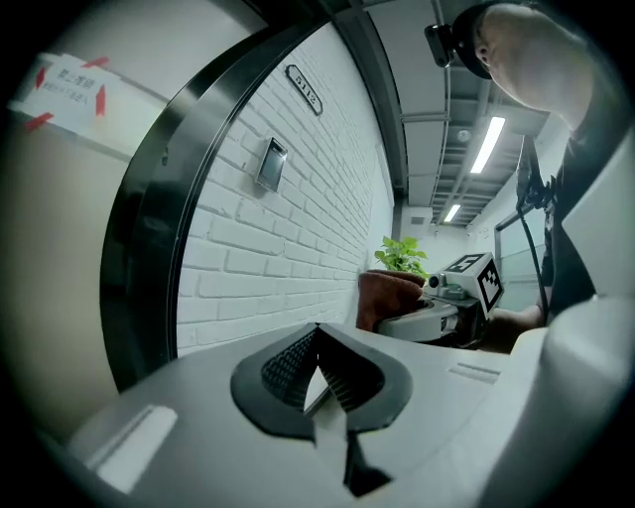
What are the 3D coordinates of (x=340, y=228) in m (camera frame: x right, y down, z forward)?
(0.133, -0.142, 0.889)

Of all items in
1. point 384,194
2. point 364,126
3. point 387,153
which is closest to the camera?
point 364,126

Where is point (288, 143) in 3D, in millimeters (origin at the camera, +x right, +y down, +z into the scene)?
(-106, -379, 448)

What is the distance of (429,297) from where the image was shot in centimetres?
18.7

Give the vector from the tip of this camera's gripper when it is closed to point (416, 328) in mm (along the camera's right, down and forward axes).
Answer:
(97, 30, 25)

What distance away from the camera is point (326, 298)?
834 millimetres

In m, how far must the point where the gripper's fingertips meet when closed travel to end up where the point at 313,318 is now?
0.679

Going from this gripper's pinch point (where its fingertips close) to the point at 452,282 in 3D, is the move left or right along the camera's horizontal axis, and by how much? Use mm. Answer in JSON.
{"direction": "right", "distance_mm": 174}

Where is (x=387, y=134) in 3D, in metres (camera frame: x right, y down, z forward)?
(1.208, -2.080, 2.099)

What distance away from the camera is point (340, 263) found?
93.9 centimetres

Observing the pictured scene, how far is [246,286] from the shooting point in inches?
15.38

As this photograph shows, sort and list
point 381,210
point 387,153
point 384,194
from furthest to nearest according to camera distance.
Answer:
point 387,153 > point 384,194 > point 381,210

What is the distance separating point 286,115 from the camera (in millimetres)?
412

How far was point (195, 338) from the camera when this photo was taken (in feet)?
0.875

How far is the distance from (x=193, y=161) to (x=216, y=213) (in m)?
0.125

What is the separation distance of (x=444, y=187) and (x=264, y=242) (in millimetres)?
4388

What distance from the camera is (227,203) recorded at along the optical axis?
12.53 inches

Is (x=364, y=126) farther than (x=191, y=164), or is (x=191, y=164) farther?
(x=364, y=126)

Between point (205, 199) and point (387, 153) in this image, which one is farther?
point (387, 153)

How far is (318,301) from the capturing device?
75.7 centimetres

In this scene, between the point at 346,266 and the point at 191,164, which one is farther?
the point at 346,266

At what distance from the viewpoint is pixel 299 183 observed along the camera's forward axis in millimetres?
527

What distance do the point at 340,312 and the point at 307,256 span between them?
0.650m

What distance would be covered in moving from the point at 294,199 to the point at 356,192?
28.30 inches

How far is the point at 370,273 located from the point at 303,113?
2.231ft

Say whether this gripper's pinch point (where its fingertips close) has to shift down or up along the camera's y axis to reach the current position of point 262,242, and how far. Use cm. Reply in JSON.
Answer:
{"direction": "up", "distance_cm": 8.2}

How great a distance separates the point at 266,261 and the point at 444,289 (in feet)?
1.423
